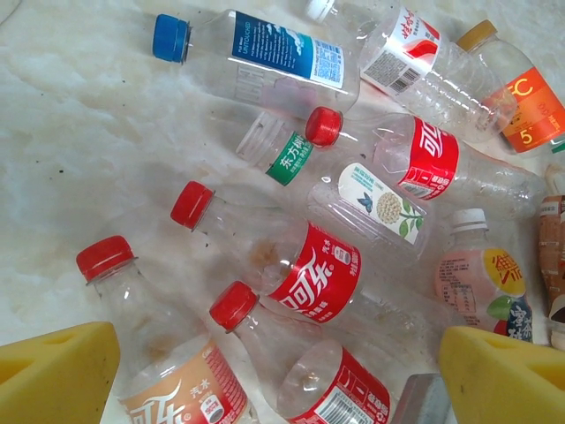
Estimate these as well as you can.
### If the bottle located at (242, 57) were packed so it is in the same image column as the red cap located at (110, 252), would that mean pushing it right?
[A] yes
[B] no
B

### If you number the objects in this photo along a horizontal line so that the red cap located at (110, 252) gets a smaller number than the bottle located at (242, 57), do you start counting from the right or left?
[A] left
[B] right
A

